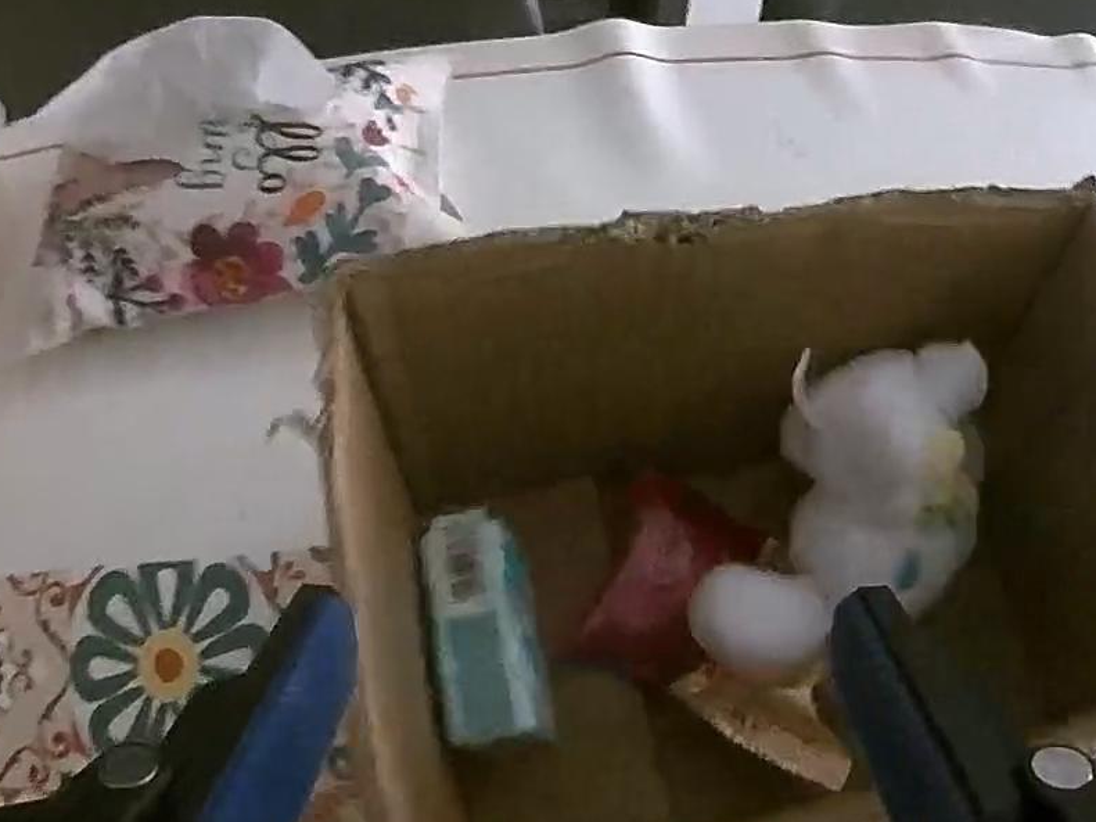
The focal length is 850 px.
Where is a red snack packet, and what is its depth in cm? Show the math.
Location: (660, 575)
Opposite edges: (632, 679), (704, 497)
Apparent size = sqrt((704 - 632)^2 + (679 - 497)^2) = 196 px
Actual size ≈ 6.8 cm
Depth = focal length * actual size / apparent size = 850 * 6.8 / 196 = 29.5 cm
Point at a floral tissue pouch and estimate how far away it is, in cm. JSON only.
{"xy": [244, 201], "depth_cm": 32.9}
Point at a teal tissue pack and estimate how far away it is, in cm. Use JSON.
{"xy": [487, 645], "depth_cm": 23.7}
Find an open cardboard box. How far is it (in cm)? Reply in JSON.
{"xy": [715, 284], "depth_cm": 22.8}
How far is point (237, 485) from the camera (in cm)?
32.5
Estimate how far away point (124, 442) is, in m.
0.331
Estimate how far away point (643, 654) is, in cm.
27.2
